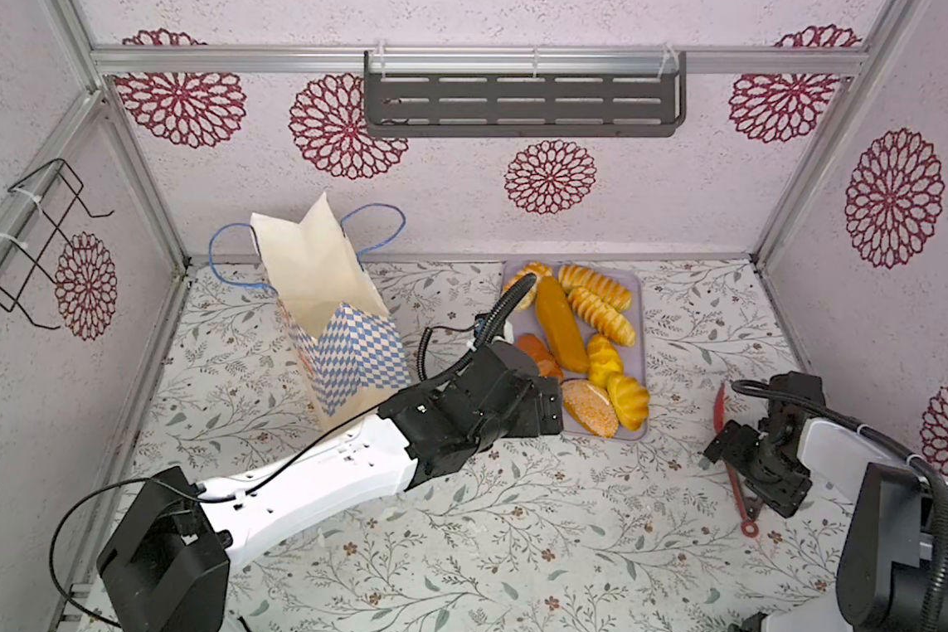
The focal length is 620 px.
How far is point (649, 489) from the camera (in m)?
0.934
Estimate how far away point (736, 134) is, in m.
1.077
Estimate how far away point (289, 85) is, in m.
0.998
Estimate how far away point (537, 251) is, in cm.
127.7
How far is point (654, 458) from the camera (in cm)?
96.7
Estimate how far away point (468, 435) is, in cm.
60.0
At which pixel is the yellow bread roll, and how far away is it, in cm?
(630, 402), 96.6 cm
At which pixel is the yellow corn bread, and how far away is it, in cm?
(603, 362), 103.5 cm
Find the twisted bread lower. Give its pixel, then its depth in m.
(612, 323), 1.064 m
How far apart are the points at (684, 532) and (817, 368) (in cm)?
46.1
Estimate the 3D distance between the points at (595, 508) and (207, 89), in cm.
89.7
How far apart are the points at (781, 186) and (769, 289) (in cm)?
21.5
